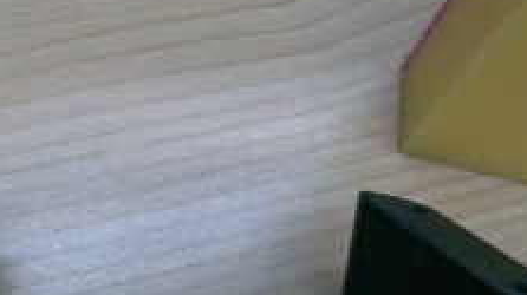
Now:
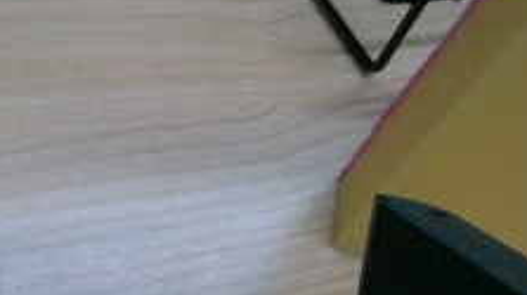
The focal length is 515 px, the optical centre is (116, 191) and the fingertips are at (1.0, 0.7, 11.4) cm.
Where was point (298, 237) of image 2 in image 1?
[354, 141]
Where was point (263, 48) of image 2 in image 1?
out of view
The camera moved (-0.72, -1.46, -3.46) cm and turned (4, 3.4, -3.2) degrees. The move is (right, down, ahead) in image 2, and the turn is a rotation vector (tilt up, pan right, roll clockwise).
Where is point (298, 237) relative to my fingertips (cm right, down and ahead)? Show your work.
Match in image 1: (354, 141)
Lens distortion: small
Without the rotation = (354, 141) rotated by (-4, -3.4, 3.2) degrees = (318, 190)
Disparity in y = 190 − 237 = -47 px
Pixels from centre = 190 − 191 = -1 px
Depth = (focal length × move down − pixels from centre × move ahead) / disparity = (515 × (-1.46) − (-1) × (-3.46)) / (-47) = (-751.9 − 3.46) / (-47) = -755.36 / (-47) = 16.1 cm
Right of the camera = (x − centre x) × depth / focal length = (298 − 116) × 16.1 / 515 = 5.7 cm
Down from the camera = (y − centre y) × depth / focal length = (237 − 191) × 16.1 / 515 = 1.4 cm
Offset = (right, down, depth) − fingertips = (5.7, 1.4, 16.1) − (1.0, 0.7, 11.4) = (4.7, 0.7, 4.7) cm
Would closing now pinch that exact spot? no
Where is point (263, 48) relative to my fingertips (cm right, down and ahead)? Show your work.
Match in image 1: out of view, so can't triangulate
Estimated depth ≈ 20.9 cm
Right of the camera = (x − centre x) × depth / focal length = (263 − 116) × 20.9 / 515 = 6.0 cm
Down from the camera = (y − centre y) × depth / focal length = (48 − 191) × 20.9 / 515 = -5.8 cm
Offset = (right, down, depth) − fingertips = (6.0, -5.8, 20.9) − (1.0, 0.7, 11.4) = (5.0, -6.5, 9.5) cm
Would closing now pinch that exact spot? no
